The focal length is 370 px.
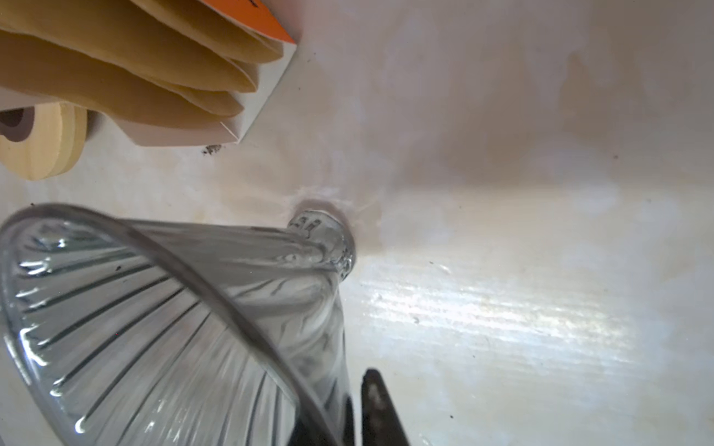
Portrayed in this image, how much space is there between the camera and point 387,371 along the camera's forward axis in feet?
0.552

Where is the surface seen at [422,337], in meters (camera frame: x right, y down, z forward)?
(0.026, 0.042, 0.153)

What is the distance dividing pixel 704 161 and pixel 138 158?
0.732ft

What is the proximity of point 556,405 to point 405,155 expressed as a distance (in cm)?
9.8

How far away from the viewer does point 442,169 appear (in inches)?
4.87

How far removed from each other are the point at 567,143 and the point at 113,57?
0.133 m

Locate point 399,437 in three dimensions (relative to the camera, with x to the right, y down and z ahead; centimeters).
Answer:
(0.8, 3.8, 7.6)

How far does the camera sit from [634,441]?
5.21 inches

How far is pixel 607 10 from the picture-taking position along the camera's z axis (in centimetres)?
9.0

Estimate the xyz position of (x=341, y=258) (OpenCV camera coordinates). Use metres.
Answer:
(-0.007, 0.013, 0.152)

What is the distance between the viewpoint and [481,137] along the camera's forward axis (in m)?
0.115

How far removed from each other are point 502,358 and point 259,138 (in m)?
0.122

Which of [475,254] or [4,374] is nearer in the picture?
[475,254]

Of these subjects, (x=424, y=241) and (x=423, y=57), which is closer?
(x=423, y=57)

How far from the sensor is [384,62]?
0.118 metres

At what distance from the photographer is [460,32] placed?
0.105 m

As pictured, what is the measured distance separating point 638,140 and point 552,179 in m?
0.022

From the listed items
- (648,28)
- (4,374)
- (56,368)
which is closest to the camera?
(648,28)

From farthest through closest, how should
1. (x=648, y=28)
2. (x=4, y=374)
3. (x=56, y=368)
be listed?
(x=4, y=374) > (x=56, y=368) > (x=648, y=28)

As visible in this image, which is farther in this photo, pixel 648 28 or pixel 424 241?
pixel 424 241

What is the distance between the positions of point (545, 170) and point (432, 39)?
0.050 meters

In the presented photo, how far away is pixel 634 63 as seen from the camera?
93mm

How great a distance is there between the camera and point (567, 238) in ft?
0.380
